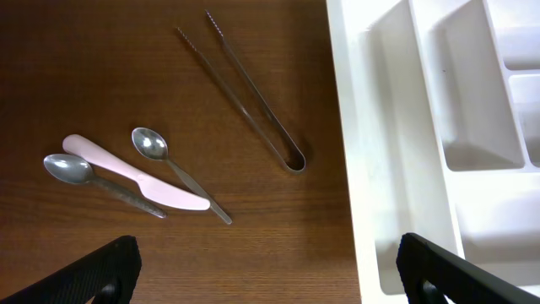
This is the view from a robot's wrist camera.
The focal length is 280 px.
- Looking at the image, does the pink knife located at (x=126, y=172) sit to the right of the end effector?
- no
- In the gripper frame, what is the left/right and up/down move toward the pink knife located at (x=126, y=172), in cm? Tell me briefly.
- Shift 15.3 cm left and 7.4 cm down.
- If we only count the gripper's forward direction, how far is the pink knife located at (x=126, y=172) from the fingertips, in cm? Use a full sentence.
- Measured along the approach axis, the fingertips are short of the pink knife located at (x=126, y=172) by 18.0 cm.
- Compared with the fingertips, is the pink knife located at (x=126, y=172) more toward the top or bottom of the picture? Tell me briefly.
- The pink knife located at (x=126, y=172) is nearer the top of the picture than the fingertips.
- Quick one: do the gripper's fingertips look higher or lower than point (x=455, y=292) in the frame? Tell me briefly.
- In the frame, the gripper's fingertips appear higher than point (x=455, y=292).
